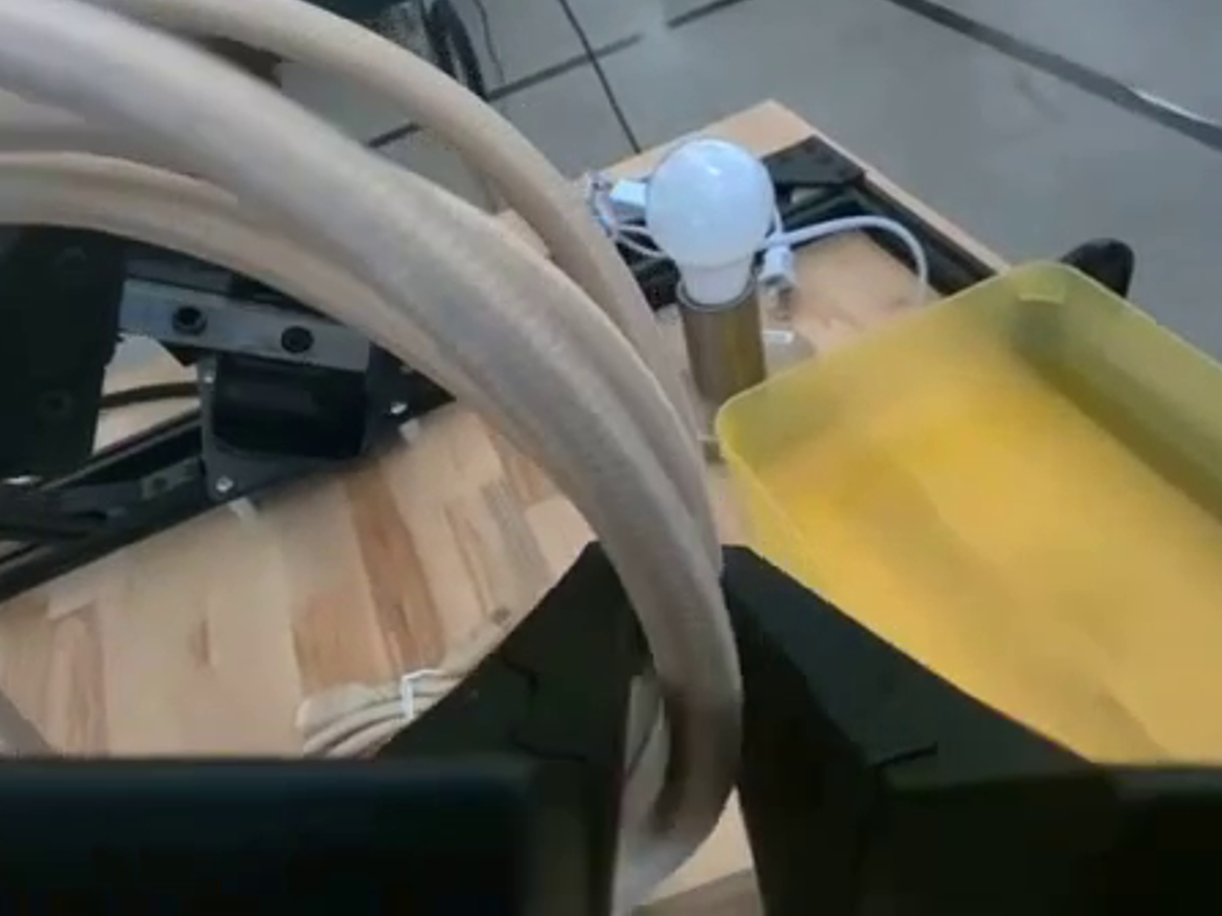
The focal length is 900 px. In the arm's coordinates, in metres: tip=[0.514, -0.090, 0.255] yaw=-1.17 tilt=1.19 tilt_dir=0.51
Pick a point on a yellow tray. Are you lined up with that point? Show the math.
Yellow tray: at (1040, 493)
Where the gripper would land, going straight down: (679, 583)
Offset right in the image ≈ 0.134 m
Offset up in the image ≈ 0.209 m
Image right, in the arm's axes = (cos(yaw), sin(yaw)) = (cos(-1.17), sin(-1.17)) = (0.390, -0.921)
Image up, in the arm's axes = (-sin(yaw), cos(yaw)) = (0.921, 0.390)
Move = offset right × image right + offset up × image up = 0.134 × (0.390, -0.921) + 0.209 × (0.921, 0.390) = (0.245, -0.042) m
Target = tip + move = (0.514, -0.090) + (0.245, -0.042) = (0.759, -0.132) m
Length of the move = √(0.245² + (-0.042)²) = 0.249 m
Lined up (within 0.02 m)? 0.249 ≥ 0.02, so no
